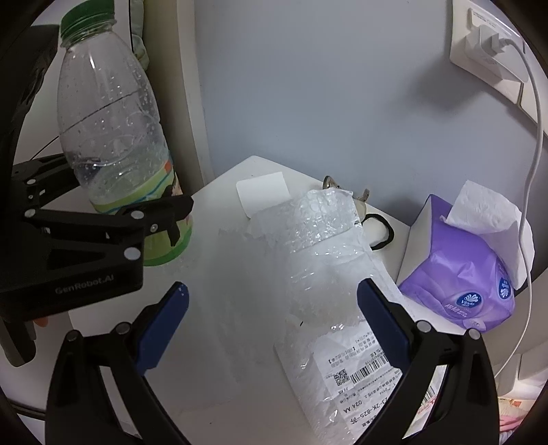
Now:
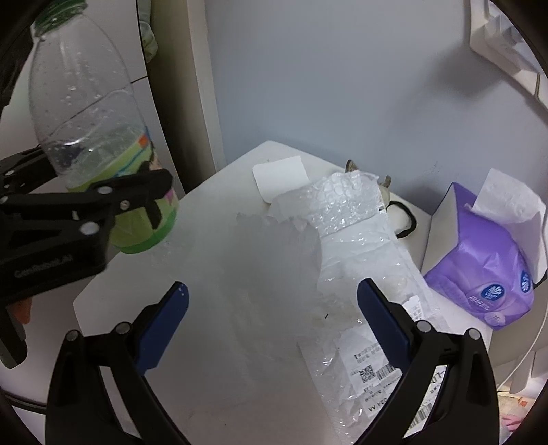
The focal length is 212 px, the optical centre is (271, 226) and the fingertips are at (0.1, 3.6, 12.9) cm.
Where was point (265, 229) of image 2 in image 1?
[245, 243]
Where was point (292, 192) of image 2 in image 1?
[271, 209]
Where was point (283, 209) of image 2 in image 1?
[262, 224]
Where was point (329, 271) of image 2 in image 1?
[305, 282]
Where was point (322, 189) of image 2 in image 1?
[298, 205]
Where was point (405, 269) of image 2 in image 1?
[379, 279]
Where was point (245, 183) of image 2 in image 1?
[229, 198]
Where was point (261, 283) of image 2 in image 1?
[242, 292]
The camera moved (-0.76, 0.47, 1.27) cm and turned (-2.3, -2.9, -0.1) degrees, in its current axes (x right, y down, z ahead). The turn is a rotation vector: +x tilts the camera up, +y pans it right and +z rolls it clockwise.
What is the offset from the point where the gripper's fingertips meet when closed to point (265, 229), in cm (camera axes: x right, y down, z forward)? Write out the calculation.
Same point in image 1: (245, 243)
Lens distortion: small
Without the rotation = (245, 243) rotated by (2.3, 2.9, 0.1) degrees = (256, 234)
Shift in x = 256 − 265 = -9 px, too small to triangulate
Estimated depth ≈ 18.6 cm
Right of the camera = (x − centre x) × depth ÷ focal length = (265 − 271) × 18.6 ÷ 212 = -0.5 cm
Down from the camera = (y − centre y) × depth ÷ focal length = (229 − 226) × 18.6 ÷ 212 = 0.3 cm
Offset = (right, down, depth) − fingertips = (-0.5, 0.3, 18.6) − (0.1, 3.6, 12.9) = (-0.6, -3.3, 5.7) cm
Between the fingers? no
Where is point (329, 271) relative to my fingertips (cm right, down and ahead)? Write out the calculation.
Same point in image 1: (305, 282)
Lens distortion: too large to triangulate
Estimated depth ≈ 14.2 cm
Right of the camera ≈ 4.1 cm
Down from the camera ≈ 3.1 cm
Offset = (right, down, depth) − fingertips = (4.1, 3.1, 14.2) − (0.1, 3.6, 12.9) = (4.0, -0.5, 1.3) cm
Between the fingers? maybe
